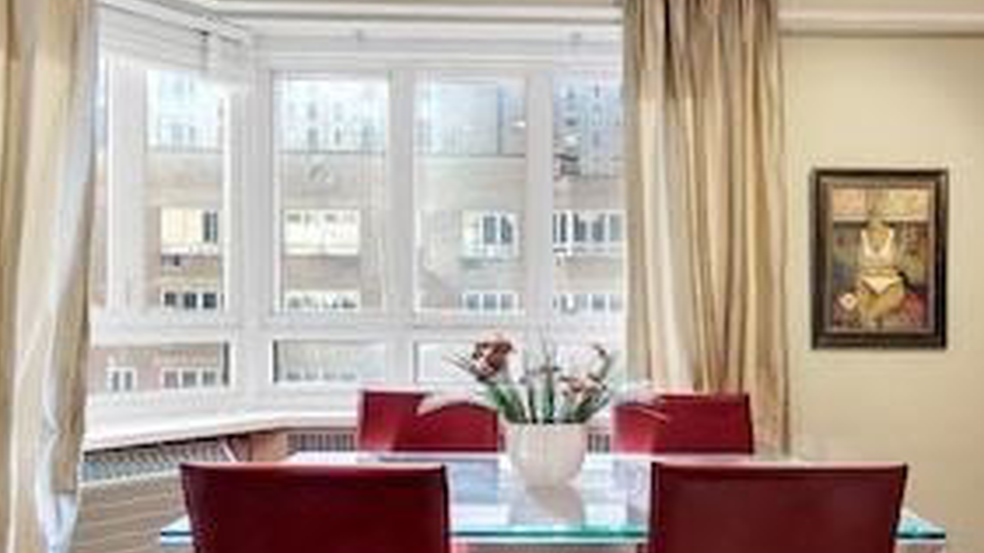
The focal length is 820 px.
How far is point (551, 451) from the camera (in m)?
2.164
